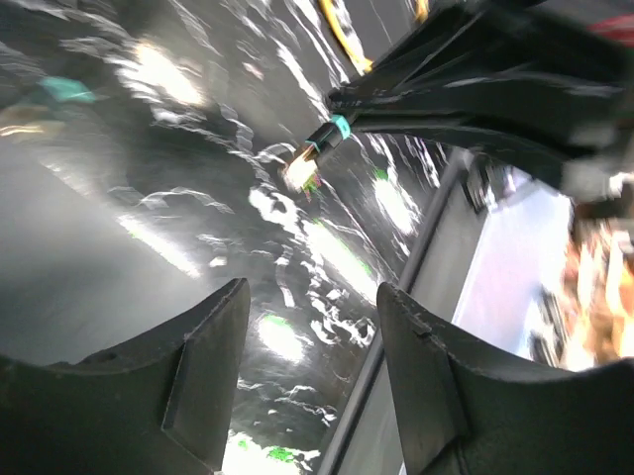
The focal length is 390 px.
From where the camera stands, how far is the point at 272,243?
29.4 cm

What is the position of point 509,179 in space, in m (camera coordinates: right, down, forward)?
(0.328, -0.105, 0.658)

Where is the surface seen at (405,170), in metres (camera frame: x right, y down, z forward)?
(0.095, -0.077, 0.422)

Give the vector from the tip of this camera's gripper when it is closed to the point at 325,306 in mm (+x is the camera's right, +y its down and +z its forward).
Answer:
(8, 39, 194)

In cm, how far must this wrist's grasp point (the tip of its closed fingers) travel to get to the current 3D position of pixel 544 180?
10.8

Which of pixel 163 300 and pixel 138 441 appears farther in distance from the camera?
pixel 163 300

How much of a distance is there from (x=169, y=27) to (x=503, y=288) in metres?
0.656

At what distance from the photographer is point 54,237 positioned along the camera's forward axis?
19.1 centimetres

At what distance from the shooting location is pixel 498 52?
0.167 m

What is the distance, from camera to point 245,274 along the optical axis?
277 millimetres

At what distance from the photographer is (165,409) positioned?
70mm

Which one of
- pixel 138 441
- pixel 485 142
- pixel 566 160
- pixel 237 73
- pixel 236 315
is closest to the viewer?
pixel 138 441

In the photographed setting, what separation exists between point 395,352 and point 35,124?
19.2 cm

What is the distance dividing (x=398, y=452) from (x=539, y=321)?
59.3 centimetres

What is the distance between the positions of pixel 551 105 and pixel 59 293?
0.771 ft

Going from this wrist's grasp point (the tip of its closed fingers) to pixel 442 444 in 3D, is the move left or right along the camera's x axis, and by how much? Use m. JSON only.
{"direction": "right", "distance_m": 0.027}

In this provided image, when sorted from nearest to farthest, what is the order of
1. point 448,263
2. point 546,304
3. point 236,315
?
point 236,315
point 448,263
point 546,304

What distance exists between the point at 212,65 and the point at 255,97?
3.6cm

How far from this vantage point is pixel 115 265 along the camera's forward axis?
0.697 ft

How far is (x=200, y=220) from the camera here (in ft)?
0.815

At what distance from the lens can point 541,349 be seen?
34.08 inches

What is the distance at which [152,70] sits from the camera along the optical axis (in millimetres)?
219

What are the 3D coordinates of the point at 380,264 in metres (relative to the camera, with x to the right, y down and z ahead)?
(0.065, 0.025, 0.402)

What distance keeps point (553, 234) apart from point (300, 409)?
849mm

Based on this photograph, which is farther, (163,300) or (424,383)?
(163,300)

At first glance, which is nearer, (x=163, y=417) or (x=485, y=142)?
(x=163, y=417)

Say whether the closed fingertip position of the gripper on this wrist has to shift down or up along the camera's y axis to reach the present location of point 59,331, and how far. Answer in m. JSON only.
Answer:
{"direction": "down", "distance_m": 0.027}
